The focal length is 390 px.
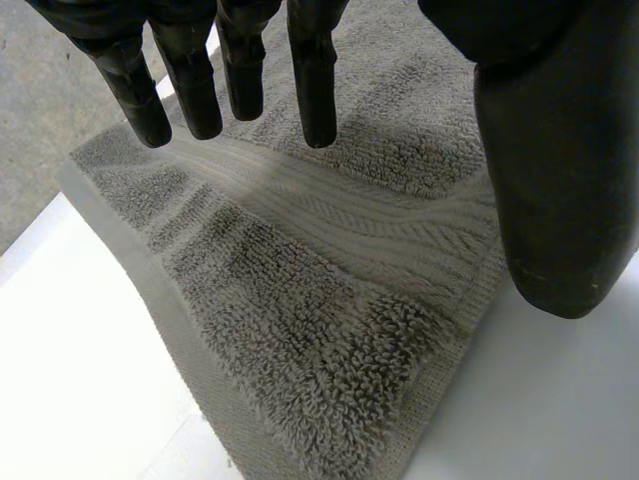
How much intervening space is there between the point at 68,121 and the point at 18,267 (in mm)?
213

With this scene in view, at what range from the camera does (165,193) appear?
255mm

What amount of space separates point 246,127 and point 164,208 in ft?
0.24

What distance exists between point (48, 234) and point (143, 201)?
29.1 centimetres

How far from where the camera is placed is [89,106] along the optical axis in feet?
1.79

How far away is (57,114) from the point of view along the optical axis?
52.9cm

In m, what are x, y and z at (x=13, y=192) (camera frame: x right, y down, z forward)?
(-0.420, -0.070, 0.532)

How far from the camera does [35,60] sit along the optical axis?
0.50 metres

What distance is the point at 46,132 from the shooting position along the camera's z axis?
529 mm

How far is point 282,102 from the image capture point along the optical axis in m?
0.25

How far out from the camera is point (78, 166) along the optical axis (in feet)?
0.99

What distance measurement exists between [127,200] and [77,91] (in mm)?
381

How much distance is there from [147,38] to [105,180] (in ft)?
1.24

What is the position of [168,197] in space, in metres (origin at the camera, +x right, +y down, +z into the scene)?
(-0.097, -0.029, 0.250)

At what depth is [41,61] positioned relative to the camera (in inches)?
19.72

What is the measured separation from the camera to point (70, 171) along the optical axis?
0.30 meters

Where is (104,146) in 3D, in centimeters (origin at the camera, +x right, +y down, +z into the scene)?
(-17.8, -8.0, 32.0)

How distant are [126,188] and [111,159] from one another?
5.2 centimetres
